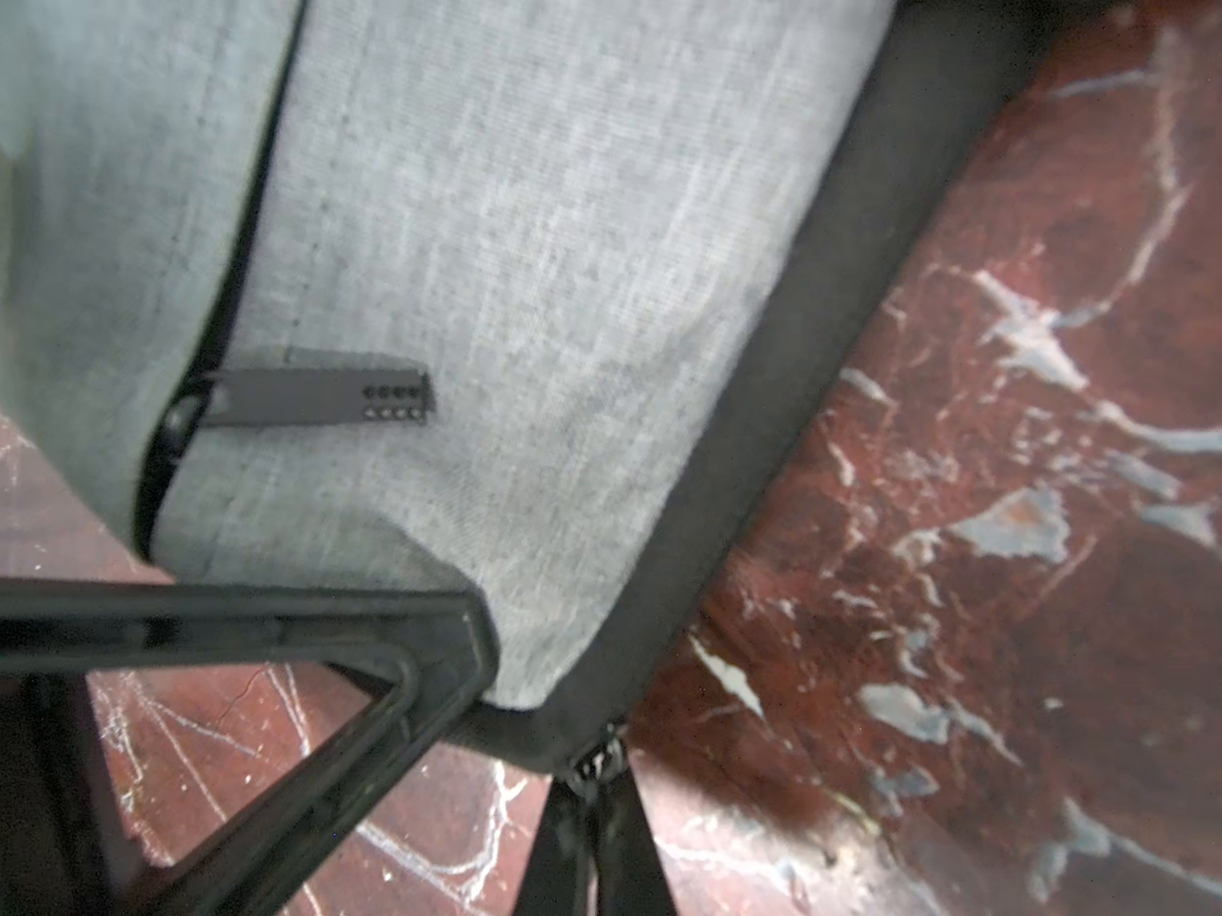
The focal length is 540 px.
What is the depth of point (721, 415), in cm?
8.0
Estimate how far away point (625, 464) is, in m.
0.083
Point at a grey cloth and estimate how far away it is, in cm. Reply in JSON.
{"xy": [546, 174], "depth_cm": 7.6}
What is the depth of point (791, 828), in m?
0.096
